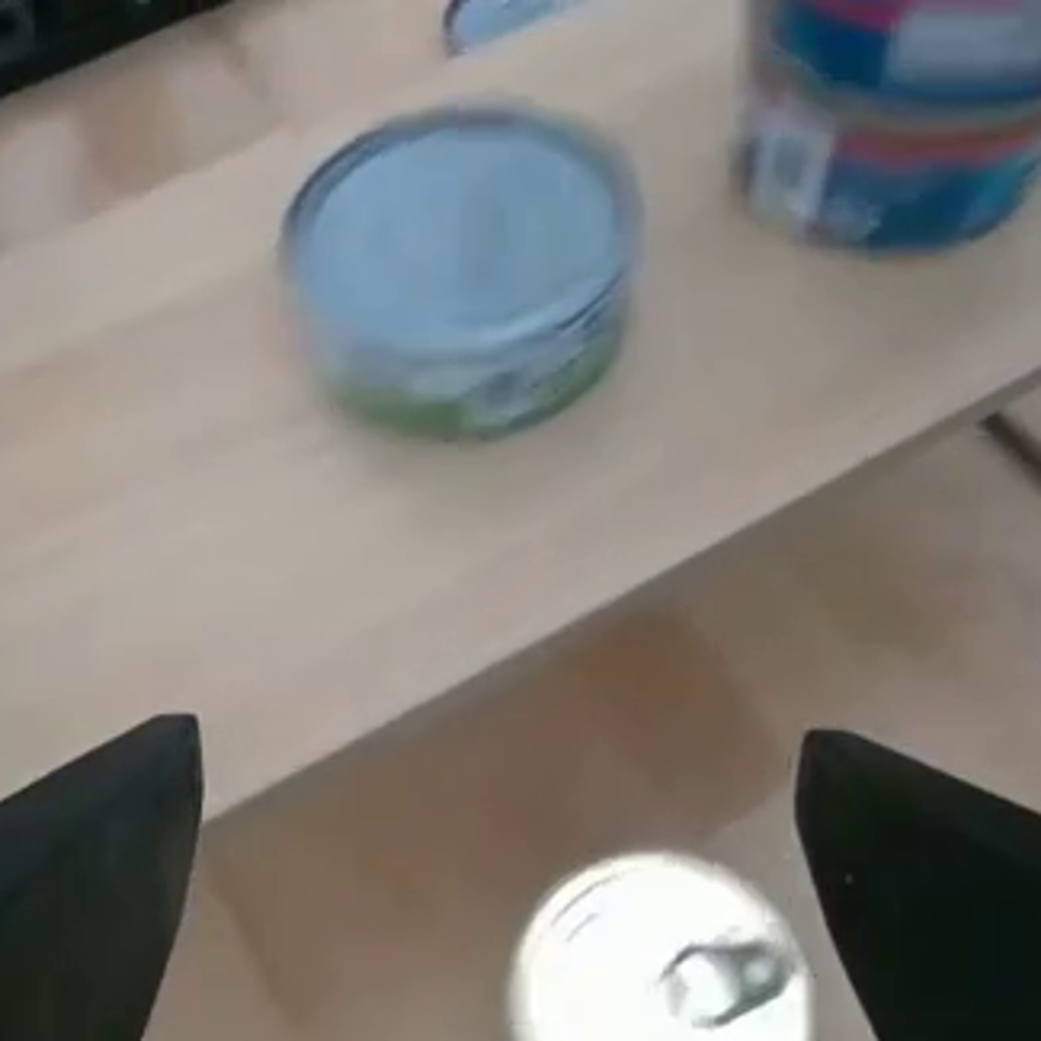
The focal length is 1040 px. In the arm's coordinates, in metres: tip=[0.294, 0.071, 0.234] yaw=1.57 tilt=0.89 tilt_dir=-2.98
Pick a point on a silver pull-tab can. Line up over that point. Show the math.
Silver pull-tab can: pixel (664, 1000)
Going straight down, the gripper lands at: (593, 1014)
Offset right in the image: about 0.019 m
Offset up in the image: about 0.003 m
Image right, in the arm's axes = (cos(yaw), sin(yaw)) = (cos(1.57), sin(1.57)) = (0.001, 1.000)
Image up, in the arm's axes = (-sin(yaw), cos(yaw)) = (-1.000, 0.001)
Move = offset right * image right + offset up * image up = 0.019 * (0.001, 1.000) + 0.003 * (-1.000, 0.001) = (-0.003, 0.019) m
Target = tip + move = (0.294, 0.071) + (-0.003, 0.019) = (0.291, 0.090) m
Length of the move = sqrt((-0.003)^2 + 0.019^2) = 0.019 m
Lined up before the move (within 0.02 m)? 0.019 < 0.02, so yes
